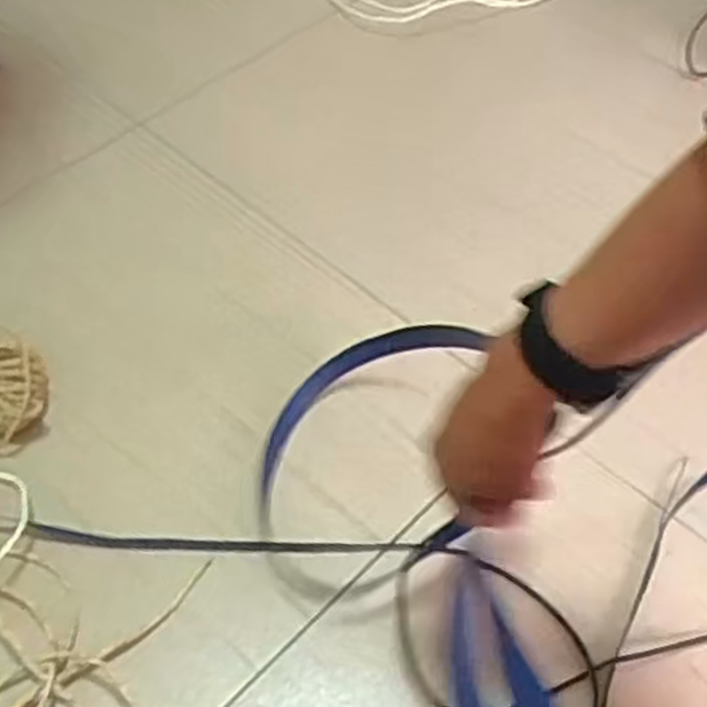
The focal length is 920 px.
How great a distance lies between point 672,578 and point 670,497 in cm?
8.7

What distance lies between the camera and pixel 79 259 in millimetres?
992

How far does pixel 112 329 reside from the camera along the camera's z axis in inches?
37.56

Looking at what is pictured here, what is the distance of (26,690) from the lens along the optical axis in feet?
2.376

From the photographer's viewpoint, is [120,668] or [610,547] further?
[610,547]

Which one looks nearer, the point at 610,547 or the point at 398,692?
the point at 398,692

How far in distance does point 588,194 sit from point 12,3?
0.758m

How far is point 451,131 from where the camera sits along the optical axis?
129.5 centimetres

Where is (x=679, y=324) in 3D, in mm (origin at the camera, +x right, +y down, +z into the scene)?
(151, -13, 428)

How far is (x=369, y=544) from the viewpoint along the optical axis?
0.829 metres

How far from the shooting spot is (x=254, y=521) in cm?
83.5

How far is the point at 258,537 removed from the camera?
0.826 meters

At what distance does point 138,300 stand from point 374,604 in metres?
0.416

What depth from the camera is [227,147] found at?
122.2cm

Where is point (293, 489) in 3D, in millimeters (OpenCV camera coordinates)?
(-56, 127, 851)

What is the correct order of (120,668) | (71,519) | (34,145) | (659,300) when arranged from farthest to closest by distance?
(34,145), (71,519), (120,668), (659,300)

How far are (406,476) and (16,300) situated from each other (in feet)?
1.437

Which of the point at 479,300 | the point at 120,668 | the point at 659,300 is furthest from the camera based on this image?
the point at 479,300

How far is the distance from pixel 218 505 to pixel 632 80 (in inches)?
34.90

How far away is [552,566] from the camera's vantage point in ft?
2.691

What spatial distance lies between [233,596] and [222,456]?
0.145 metres

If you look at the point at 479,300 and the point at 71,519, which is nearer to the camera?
the point at 71,519

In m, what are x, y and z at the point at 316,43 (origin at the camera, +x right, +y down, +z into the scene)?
(-0.052, -0.429, 1.297)
